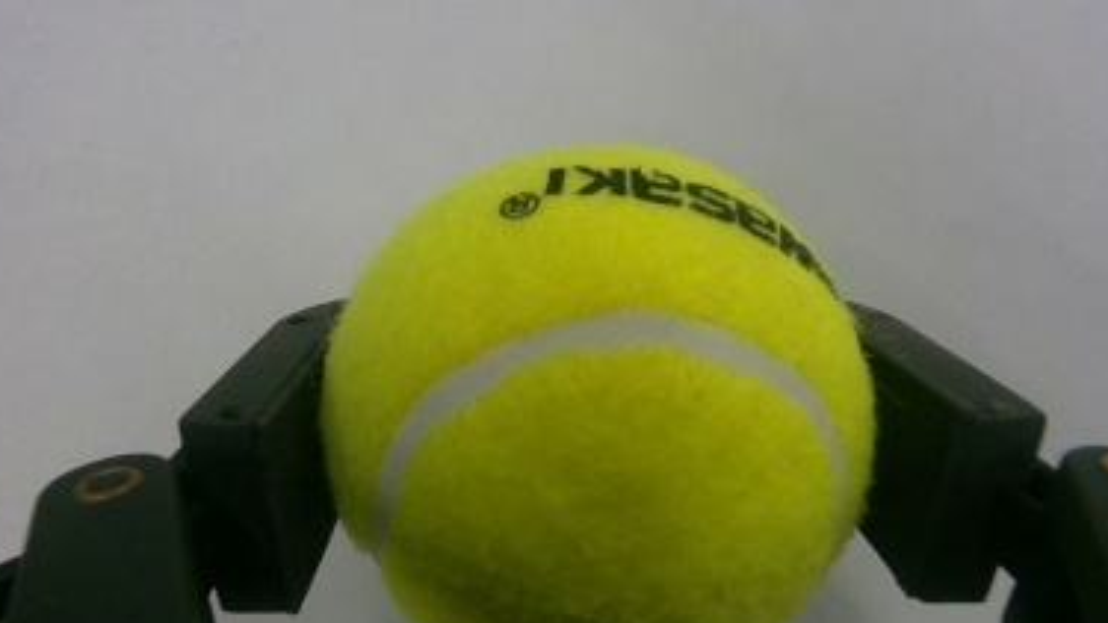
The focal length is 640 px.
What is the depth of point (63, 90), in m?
0.161
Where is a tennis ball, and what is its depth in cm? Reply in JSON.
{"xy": [598, 405], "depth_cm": 6.0}
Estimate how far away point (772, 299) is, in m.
0.064
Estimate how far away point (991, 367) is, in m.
0.126
